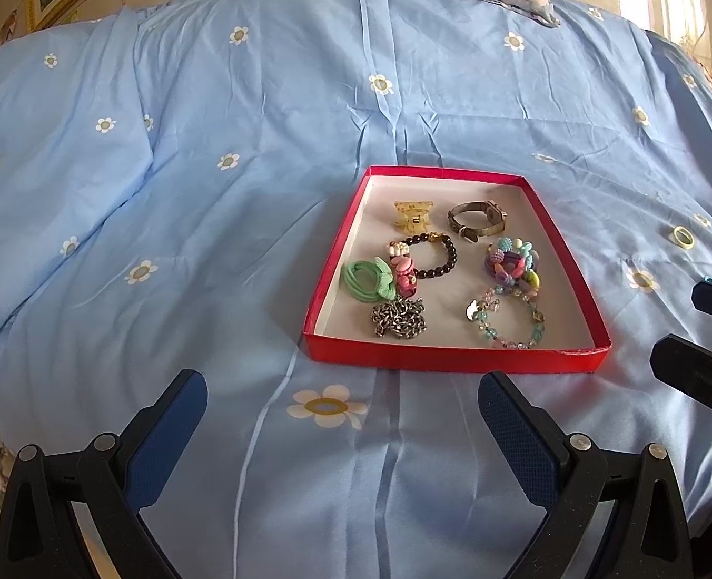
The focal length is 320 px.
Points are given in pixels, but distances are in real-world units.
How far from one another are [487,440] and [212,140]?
689 millimetres

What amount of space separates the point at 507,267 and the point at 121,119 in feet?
2.673

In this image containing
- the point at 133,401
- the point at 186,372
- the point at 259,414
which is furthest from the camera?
the point at 133,401

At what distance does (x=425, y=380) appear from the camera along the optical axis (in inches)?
7.88

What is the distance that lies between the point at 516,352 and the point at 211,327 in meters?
0.220

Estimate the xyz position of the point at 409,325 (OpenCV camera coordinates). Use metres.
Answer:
(0.039, 0.026, 0.233)

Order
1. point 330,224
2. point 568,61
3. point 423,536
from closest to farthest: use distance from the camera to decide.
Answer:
point 423,536 → point 330,224 → point 568,61

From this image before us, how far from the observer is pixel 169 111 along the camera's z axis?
0.573 metres

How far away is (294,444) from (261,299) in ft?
0.430

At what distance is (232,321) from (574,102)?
71.5 centimetres

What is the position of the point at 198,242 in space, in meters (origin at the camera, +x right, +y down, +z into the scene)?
(-0.201, -0.059, 0.377)

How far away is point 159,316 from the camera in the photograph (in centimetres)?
28.4

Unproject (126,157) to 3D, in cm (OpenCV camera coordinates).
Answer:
(-50.0, -28.7, 53.7)

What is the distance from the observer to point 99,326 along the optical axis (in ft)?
0.915

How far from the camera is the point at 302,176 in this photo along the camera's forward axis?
501 mm

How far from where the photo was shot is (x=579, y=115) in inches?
18.44

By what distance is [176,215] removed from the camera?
44.7 cm

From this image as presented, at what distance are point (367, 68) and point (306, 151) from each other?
7.96 inches

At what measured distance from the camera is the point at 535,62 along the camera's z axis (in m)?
0.474

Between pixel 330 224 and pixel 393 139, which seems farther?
pixel 393 139

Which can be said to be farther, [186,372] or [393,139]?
[393,139]

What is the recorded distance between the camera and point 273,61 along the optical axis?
0.514 m

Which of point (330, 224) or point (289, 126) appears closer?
point (330, 224)
